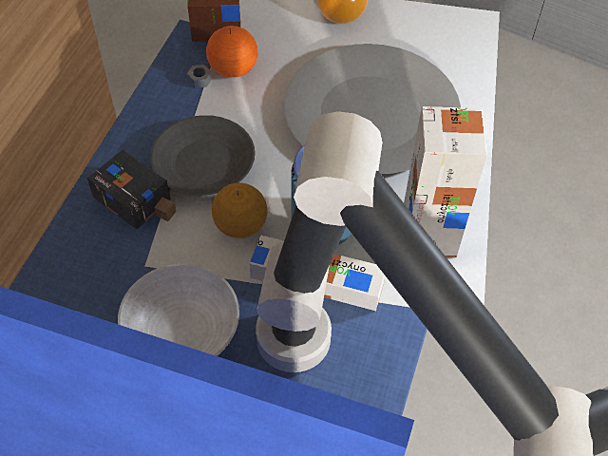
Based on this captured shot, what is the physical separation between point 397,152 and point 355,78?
0.531ft

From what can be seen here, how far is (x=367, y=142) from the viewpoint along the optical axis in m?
0.738

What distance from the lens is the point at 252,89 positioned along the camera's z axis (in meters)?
1.286

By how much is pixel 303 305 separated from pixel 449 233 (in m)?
0.269

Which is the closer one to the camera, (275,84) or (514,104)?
(275,84)

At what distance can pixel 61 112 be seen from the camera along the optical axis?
145.3 centimetres

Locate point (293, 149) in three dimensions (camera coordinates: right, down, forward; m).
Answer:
(-0.016, -0.114, 1.219)

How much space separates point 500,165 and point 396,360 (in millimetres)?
1223

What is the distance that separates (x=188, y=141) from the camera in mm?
1217

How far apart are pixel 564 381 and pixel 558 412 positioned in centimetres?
111.7

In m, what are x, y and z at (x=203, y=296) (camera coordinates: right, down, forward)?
(-0.127, 0.087, 1.062)

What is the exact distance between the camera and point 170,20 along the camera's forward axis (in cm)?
243.9

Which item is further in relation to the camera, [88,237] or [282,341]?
[88,237]

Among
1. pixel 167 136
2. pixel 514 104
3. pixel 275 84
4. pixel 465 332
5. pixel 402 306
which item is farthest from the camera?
pixel 514 104

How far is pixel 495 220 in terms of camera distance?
6.697ft

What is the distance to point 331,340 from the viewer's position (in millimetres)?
1042

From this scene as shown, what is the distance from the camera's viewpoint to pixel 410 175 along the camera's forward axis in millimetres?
1067
